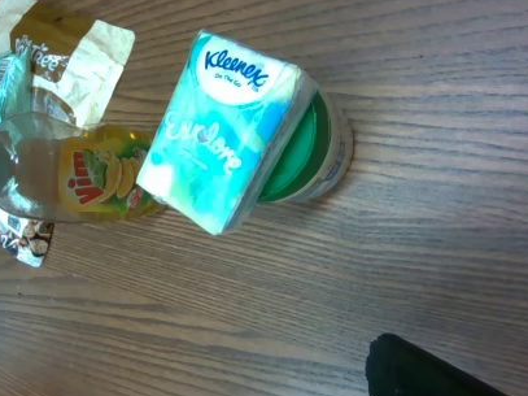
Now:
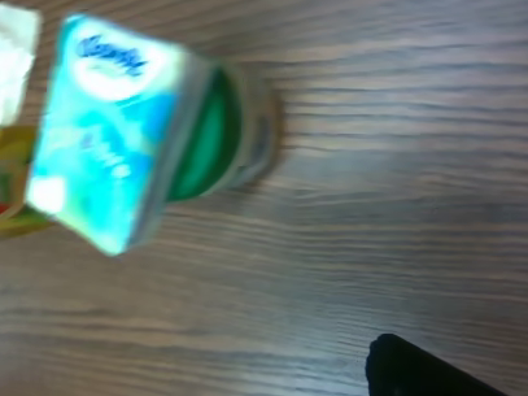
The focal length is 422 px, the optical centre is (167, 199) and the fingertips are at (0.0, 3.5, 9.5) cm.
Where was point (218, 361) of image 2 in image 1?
[265, 364]
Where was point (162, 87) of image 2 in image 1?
[277, 97]
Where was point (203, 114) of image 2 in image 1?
[299, 127]
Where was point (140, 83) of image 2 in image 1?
[260, 92]
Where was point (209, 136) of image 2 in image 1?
[302, 146]
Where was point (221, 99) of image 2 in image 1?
[315, 116]
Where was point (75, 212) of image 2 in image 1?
[180, 196]
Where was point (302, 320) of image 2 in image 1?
[352, 332]
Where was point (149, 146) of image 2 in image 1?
[259, 145]
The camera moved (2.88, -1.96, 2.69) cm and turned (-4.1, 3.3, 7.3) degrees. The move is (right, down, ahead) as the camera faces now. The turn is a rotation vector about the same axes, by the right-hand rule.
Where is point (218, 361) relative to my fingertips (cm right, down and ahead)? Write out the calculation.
Match in image 1: (265, 364)
Lens distortion: small
Corrected for the turn = (265, 364) rotated by (4.1, -3.3, -7.3) degrees = (255, 317)
Disparity in y = 317 - 361 = -44 px
Pixels from centre = 317 - 199 = 118 px
Depth = (focal length * move down - pixels from centre * move ahead) / disparity = (422 * (-1.96) - 118 * 2.69) / (-44) = (-827.12 - 317.42) / (-44) = -1144.54 / (-44) = 26.0 cm
Right of the camera = (x - centre x) * depth / focal length = (218 - 167) * 26.0 / 422 = 3.1 cm
Down from the camera = (y - centre y) * depth / focal length = (361 - 199) * 26.0 / 422 = 10.0 cm
Offset = (right, down, depth) - fingertips = (3.1, 10.0, 26.0) - (0.0, 3.5, 9.5) = (3.1, 6.5, 16.5) cm
Is that point where the fingertips would close? no
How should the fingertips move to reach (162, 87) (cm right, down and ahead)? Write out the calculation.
Match in image 1: (277, 97)
Lens distortion: small
Corrected for the turn = (277, 97) rotated by (4.1, -3.3, -7.3) degrees = (238, 54)
Disparity in x = 238 - 162 = 76 px
Pixels from centre = 238 - 167 = 71 px
Depth = (focal length * move right - pixels from centre * move ahead) / disparity = (422 * 2.88 - 71 * 2.69) / 76 = (1215.36 - 190.99) / 76 = 1024.37 / 76 = 13.5 cm
Right of the camera = (x - centre x) * depth / focal length = (162 - 167) * 13.5 / 422 = -0.2 cm
Down from the camera = (y - centre y) * depth / focal length = (87 - 199) * 13.5 / 422 = -3.6 cm
Offset = (right, down, depth) - fingertips = (-0.2, -3.6, 13.5) - (0.0, 3.5, 9.5) = (-0.2, -7.1, 4.0) cm
Is that point where the fingertips would close? no
